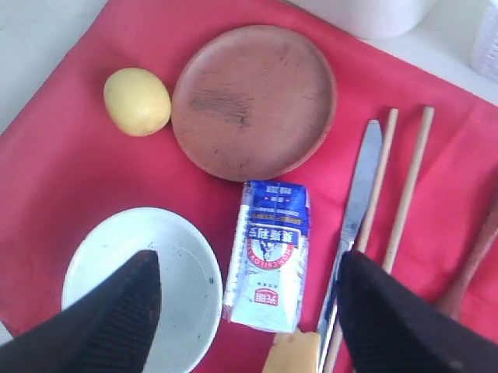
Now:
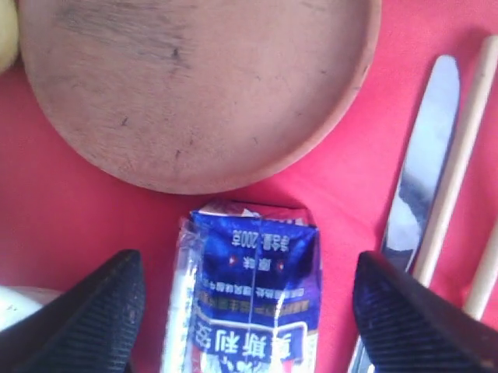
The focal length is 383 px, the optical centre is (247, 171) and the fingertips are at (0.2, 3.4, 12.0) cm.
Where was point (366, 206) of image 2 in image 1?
[336, 192]
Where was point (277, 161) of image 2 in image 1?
[289, 165]
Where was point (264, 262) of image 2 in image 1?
[280, 199]
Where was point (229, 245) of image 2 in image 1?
[265, 192]
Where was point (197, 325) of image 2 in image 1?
[249, 228]
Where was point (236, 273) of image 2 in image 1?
[267, 203]
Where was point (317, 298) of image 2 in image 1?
[305, 220]
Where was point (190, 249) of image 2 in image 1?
[247, 194]
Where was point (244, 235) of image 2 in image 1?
[272, 187]
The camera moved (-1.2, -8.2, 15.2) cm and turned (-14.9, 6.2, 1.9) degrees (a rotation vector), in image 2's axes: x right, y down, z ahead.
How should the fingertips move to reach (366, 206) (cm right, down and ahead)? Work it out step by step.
In image 1: (336, 192)
Lens distortion: small
Without the rotation = (336, 192) rotated by (14.9, -6.2, -1.9) degrees = (293, 89)
Disparity in y = 89 − 206 = -117 px
Pixels from centre = 89 − 171 = -82 px
Depth = (focal length × move down − pixels from centre × move ahead) / disparity = (383 × (-8.2) − (-82) × 15.2) / (-117) = (-3140.6 − (-1246.4)) / (-117) = -1894.2 / (-117) = 16.2 cm
Right of the camera = (x − centre x) × depth / focal length = (366 − 247) × 16.2 / 383 = 5.0 cm
Down from the camera = (y − centre y) × depth / focal length = (206 − 171) × 16.2 / 383 = 1.5 cm
From the fingertips = (right, down, depth) − fingertips = (5.0, 1.5, 16.2) − (0.2, 3.4, 12.0) = (4.8, -1.9, 4.2) cm
Between the fingers? no
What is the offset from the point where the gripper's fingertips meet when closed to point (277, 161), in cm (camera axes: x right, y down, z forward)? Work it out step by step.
In image 1: (289, 165)
Lens distortion: small
Without the rotation = (289, 165) rotated by (14.9, -6.2, -1.9) degrees = (246, 62)
Disparity in y = 62 − 161 = -99 px
Pixels from centre = 62 − 171 = -109 px
Depth = (focal length × move down − pixels from centre × move ahead) / disparity = (383 × (-8.2) − (-109) × 15.2) / (-99) = (-3140.6 − (-1656.8)) / (-99) = -1483.8 / (-99) = 15.0 cm
Right of the camera = (x − centre x) × depth / focal length = (277 − 247) × 15.0 / 383 = 1.2 cm
Down from the camera = (y − centre y) × depth / focal length = (161 − 171) × 15.0 / 383 = -0.4 cm
From the fingertips = (right, down, depth) − fingertips = (1.2, -0.4, 15.0) − (0.2, 3.4, 12.0) = (1.0, -3.8, 3.0) cm
Between the fingers? no
